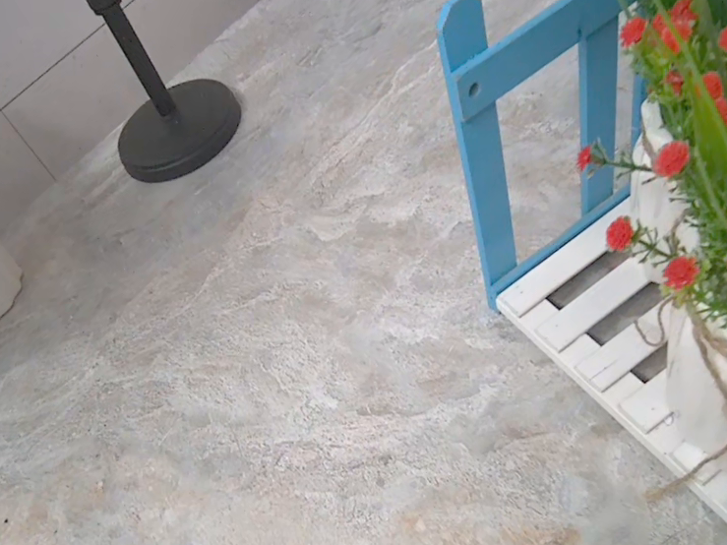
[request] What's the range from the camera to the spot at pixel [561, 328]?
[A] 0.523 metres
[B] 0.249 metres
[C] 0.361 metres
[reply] [C] 0.361 metres
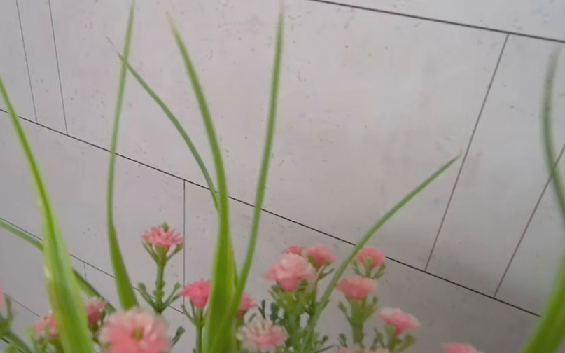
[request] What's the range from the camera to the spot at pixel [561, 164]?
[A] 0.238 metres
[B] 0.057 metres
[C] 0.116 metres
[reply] [A] 0.238 metres
